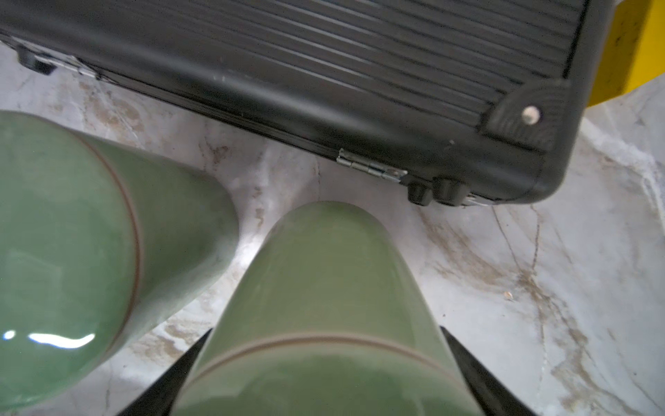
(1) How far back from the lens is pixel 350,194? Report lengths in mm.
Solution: Around 147 millimetres
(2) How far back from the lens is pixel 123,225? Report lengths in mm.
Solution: Around 65 millimetres
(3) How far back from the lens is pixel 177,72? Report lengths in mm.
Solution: Around 92 millimetres
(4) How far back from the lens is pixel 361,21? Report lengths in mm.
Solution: Around 85 millimetres
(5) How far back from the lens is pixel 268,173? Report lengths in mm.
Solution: Around 147 millimetres
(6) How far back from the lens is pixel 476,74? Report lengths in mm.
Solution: Around 84 millimetres
